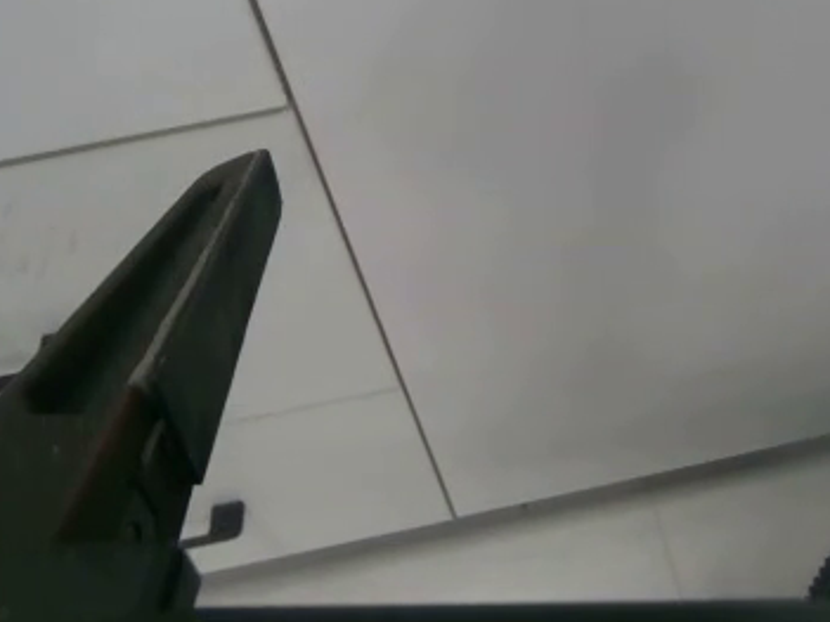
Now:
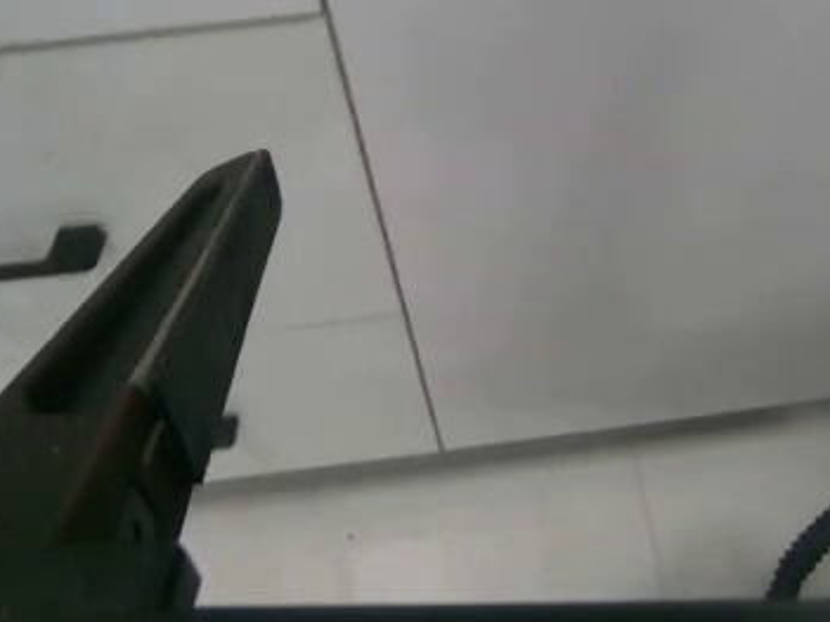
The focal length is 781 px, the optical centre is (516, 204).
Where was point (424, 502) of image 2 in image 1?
[443, 569]
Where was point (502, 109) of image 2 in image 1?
[479, 182]
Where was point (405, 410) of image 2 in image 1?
[412, 480]
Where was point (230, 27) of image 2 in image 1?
[196, 128]
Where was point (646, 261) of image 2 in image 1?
[642, 313]
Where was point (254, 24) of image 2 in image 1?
[219, 123]
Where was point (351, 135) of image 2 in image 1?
[328, 221]
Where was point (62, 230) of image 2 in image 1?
[46, 338]
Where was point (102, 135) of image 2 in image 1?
[77, 243]
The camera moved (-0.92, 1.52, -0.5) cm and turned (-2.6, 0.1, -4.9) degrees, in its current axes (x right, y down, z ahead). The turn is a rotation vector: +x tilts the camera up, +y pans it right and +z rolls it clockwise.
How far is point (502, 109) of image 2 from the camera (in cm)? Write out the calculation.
In image 1: (479, 182)
Lens distortion: small
Corrected for the turn = (479, 182) rotated by (2.6, -0.1, 4.9) degrees = (481, 143)
Shift in y = 143 − 109 = 34 px
Pixels from centre = 143 − 204 = -61 px
Depth = (focal length × move down − pixels from centre × move ahead) / shift = (781 × 1.52 − (-61) × (-0.5)) / 34 = (1187.12 − 30.5) / 34 = 1156.62 / 34 = 34.0 cm
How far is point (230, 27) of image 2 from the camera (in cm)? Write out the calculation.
In image 1: (196, 128)
Lens distortion: small
Corrected for the turn = (196, 128) rotated by (2.6, -0.1, 4.9) degrees = (202, 65)
Shift in y = 65 − 27 = 38 px
Pixels from centre = 65 − 204 = -139 px
Depth = (focal length × move down − pixels from centre × move ahead) / shift = (781 × 1.52 − (-139) × (-0.5)) / 38 = (1187.12 − 69.5) / 38 = 1117.62 / 38 = 29.4 cm
